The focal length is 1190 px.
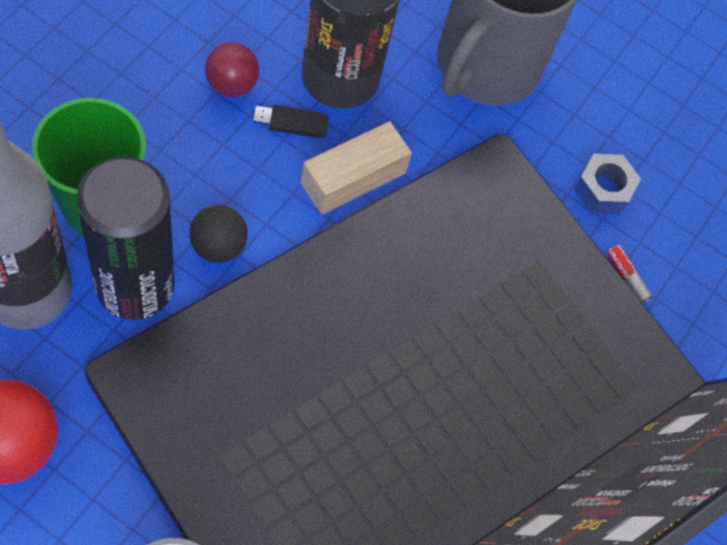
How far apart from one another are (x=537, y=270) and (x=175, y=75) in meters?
0.302

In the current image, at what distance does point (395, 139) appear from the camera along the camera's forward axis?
84.2 centimetres

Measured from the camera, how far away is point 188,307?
79.0 centimetres

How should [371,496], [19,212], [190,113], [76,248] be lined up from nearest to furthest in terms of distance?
[19,212]
[371,496]
[76,248]
[190,113]

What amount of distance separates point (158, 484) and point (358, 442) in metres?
0.130

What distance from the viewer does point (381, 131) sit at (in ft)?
2.766

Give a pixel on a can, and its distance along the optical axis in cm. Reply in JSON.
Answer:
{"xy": [128, 236], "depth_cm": 67.6}

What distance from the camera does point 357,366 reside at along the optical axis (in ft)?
2.582

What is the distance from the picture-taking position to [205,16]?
90.1 cm

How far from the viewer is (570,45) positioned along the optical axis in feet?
3.056

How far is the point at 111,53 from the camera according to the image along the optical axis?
0.877m

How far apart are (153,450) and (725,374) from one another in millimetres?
396

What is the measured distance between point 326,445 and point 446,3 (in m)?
0.376

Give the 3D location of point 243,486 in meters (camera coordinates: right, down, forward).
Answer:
(-0.075, 0.135, 0.744)

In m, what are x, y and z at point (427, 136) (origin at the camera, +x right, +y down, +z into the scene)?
(0.048, -0.101, 0.881)

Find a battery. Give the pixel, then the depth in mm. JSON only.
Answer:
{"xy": [629, 274], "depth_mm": 843}

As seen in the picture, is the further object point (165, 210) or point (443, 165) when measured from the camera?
point (443, 165)

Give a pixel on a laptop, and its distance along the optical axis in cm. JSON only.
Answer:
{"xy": [434, 399], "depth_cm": 78.3}

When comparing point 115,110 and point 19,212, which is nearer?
point 19,212

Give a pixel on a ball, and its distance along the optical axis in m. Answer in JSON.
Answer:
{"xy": [231, 70], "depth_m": 0.841}

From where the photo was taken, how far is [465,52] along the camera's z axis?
810 millimetres
